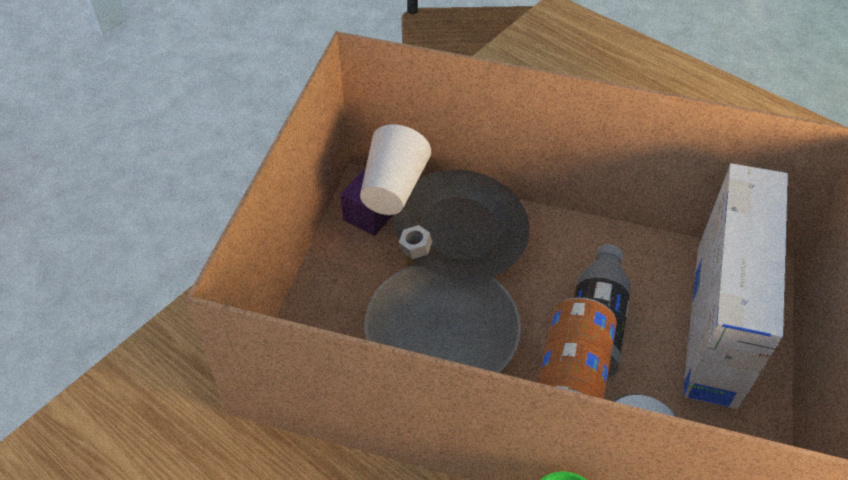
Checking the can located at x=579, y=347 against the nut located at x=416, y=248, the one with less depth is the can.
The 3D distance between the nut located at x=416, y=248 and the can located at x=579, y=347 comes to 9 inches.
The distance between the lens and the cup located at x=393, y=168 is 38 inches.
Between the bowl located at x=445, y=318 and point x=519, y=35, the one that comes first in depth is the bowl located at x=445, y=318.
